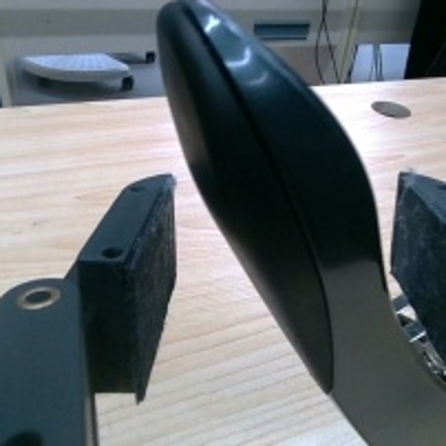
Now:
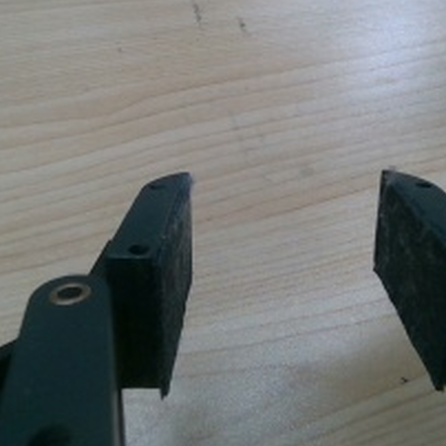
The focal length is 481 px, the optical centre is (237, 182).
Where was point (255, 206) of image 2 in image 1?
out of view
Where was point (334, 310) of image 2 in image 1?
out of view
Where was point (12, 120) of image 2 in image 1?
out of view
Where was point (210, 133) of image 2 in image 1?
hidden
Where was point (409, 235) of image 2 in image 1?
on the gripper
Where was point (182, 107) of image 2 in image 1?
hidden
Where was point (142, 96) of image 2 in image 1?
hidden
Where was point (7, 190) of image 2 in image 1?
out of view
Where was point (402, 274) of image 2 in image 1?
on the gripper
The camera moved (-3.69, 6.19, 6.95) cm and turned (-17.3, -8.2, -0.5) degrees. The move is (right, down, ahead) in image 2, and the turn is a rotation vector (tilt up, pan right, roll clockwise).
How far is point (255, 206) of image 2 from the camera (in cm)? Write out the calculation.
In image 1: out of view, so can't triangulate
Depth by eye ~ 17.6 cm
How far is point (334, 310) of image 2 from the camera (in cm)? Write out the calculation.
In image 1: out of view, so can't triangulate
Depth by eye ~ 15.1 cm
